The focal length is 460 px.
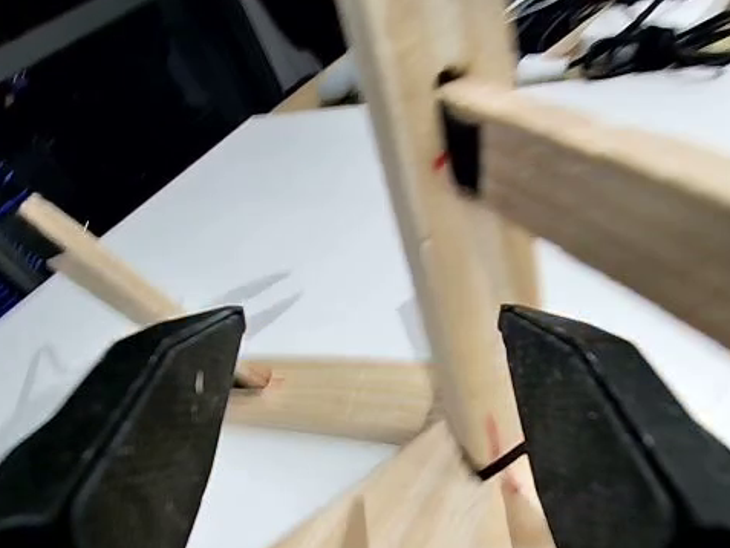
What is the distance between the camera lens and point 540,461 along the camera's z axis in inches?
3.07

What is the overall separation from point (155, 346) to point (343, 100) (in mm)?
614

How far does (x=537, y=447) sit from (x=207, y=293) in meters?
0.34

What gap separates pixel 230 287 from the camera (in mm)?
370

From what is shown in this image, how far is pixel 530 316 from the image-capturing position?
0.08m

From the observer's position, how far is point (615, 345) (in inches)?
2.68

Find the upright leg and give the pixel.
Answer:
[430,155]

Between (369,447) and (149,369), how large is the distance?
166 mm

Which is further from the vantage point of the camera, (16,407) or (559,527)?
(16,407)

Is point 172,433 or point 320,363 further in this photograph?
point 320,363

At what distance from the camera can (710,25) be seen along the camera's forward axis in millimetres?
359

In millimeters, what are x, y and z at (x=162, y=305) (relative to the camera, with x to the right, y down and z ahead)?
(-103, 16, 239)

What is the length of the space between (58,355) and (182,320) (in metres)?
0.39

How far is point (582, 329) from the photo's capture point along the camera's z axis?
7.3cm

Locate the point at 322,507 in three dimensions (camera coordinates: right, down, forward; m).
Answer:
(-0.019, 0.102, 0.200)

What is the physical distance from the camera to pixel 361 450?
0.21 m

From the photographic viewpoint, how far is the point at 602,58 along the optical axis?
15.81 inches
